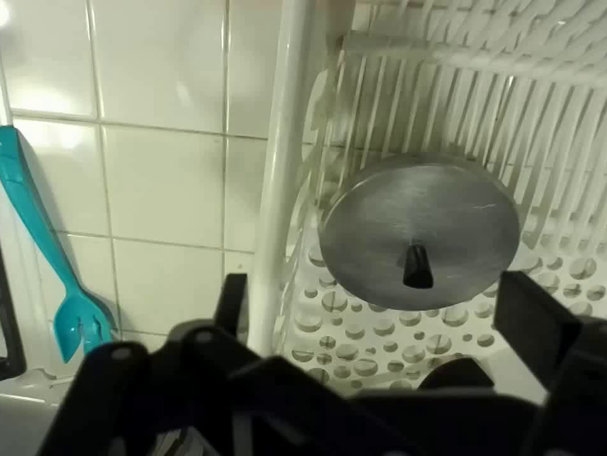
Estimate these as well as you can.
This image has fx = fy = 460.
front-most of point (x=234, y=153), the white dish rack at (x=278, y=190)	the white dish rack at (x=278, y=190)
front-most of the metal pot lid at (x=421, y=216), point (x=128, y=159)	the metal pot lid at (x=421, y=216)
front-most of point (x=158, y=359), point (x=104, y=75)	point (x=158, y=359)
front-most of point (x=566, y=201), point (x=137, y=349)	point (x=137, y=349)
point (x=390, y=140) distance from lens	39.1 cm
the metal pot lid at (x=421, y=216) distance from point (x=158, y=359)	28.4 cm
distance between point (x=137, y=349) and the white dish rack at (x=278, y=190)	20.6 cm
